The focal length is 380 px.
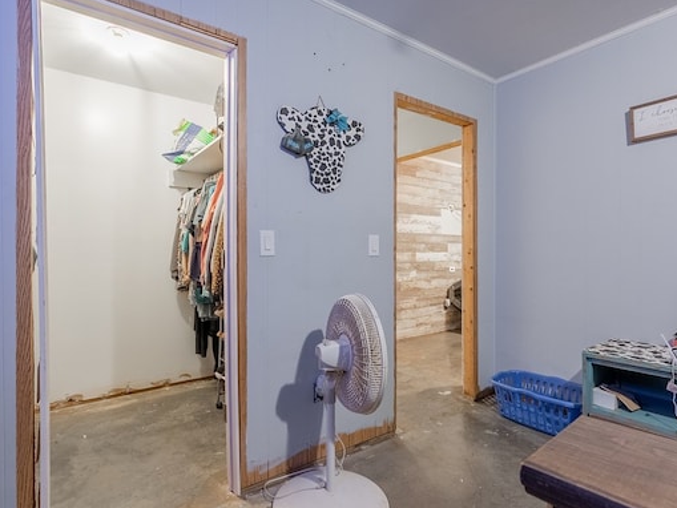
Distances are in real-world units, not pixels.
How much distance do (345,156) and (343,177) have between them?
0.11 metres

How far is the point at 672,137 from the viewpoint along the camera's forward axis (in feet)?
6.82

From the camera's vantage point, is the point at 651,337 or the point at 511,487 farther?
the point at 651,337

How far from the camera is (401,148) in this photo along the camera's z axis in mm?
4295

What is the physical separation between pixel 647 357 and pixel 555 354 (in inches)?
26.6

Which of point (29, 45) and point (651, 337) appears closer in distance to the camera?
point (29, 45)

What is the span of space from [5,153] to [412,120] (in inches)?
115

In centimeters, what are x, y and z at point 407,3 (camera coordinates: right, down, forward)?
(34, -126, 195)

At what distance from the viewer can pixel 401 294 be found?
4.67m

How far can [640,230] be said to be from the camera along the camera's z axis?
86.1 inches

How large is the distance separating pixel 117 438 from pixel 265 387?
1123 mm

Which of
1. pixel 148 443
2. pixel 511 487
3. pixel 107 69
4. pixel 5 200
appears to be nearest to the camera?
pixel 5 200

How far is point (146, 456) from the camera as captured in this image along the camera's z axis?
1.95 meters

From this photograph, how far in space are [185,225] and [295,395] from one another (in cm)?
163

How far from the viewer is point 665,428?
175 cm

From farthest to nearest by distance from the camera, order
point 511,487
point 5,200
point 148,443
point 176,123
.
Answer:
point 176,123 → point 148,443 → point 511,487 → point 5,200

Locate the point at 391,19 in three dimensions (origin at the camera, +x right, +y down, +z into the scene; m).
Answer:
(0.28, -1.26, 2.08)

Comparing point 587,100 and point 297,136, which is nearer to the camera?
point 297,136

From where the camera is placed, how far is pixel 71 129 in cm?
262

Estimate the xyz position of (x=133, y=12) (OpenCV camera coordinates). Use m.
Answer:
(-0.77, -0.91, 1.41)

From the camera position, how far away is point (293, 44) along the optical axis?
182 cm

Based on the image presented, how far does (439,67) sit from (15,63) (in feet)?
7.22

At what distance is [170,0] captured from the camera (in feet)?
4.88
